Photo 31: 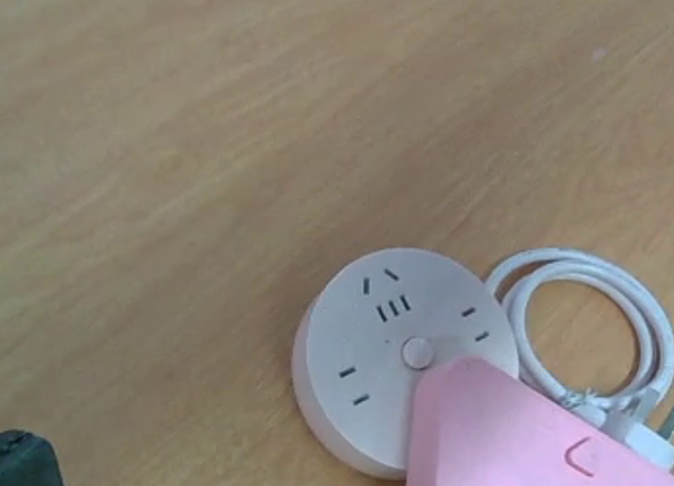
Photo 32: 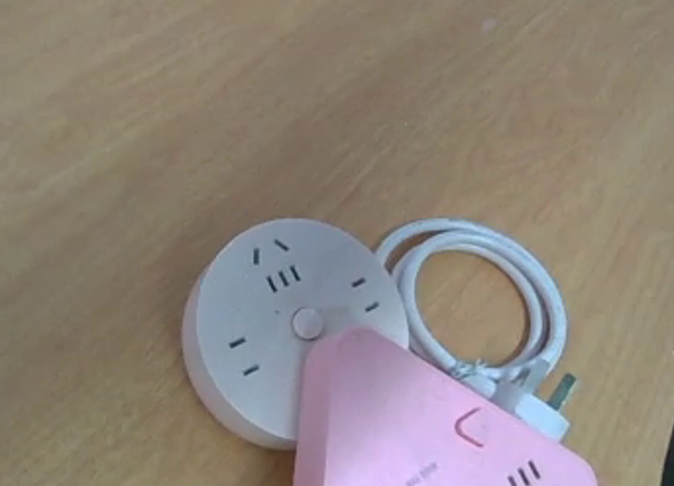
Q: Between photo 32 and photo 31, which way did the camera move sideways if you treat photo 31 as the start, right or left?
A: right
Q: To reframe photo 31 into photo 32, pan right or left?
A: right
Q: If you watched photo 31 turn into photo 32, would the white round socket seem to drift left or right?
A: left
